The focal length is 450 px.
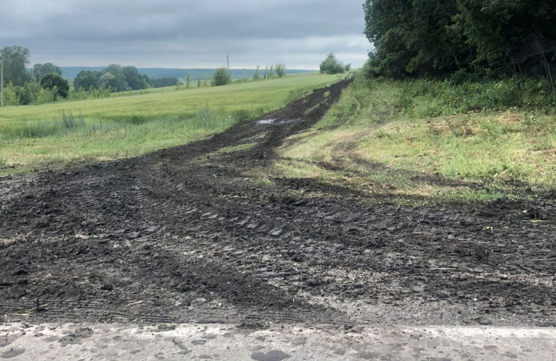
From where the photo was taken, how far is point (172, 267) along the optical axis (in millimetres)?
4402

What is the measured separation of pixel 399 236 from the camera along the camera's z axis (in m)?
4.92

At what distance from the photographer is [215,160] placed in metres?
11.8

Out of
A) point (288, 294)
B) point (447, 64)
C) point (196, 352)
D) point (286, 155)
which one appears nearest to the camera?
point (196, 352)

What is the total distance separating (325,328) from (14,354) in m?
2.07

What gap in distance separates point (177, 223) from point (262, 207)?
46.9 inches

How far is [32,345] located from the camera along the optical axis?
121 inches

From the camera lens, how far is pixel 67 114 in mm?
31125

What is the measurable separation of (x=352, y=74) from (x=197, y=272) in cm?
6265

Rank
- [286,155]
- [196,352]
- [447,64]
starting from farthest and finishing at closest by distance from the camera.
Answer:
[447,64] > [286,155] > [196,352]

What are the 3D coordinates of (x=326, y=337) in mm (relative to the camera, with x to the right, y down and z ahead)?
(328, 1057, 3068)

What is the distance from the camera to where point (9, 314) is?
3572 millimetres

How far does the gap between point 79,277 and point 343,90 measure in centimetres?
3300

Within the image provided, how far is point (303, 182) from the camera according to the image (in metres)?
7.91

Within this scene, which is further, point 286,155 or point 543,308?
point 286,155

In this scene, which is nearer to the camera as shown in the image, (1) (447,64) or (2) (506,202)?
(2) (506,202)

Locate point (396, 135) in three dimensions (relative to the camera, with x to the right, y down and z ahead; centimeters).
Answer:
(337, -127, 1289)

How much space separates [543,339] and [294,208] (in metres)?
3.70

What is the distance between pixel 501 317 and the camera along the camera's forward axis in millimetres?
3227

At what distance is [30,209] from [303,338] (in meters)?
5.54

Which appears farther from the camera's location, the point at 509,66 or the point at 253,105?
the point at 253,105

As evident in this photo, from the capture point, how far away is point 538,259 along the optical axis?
417cm

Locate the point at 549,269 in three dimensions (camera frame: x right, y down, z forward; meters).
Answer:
(2.36, 0.77, 3.94)
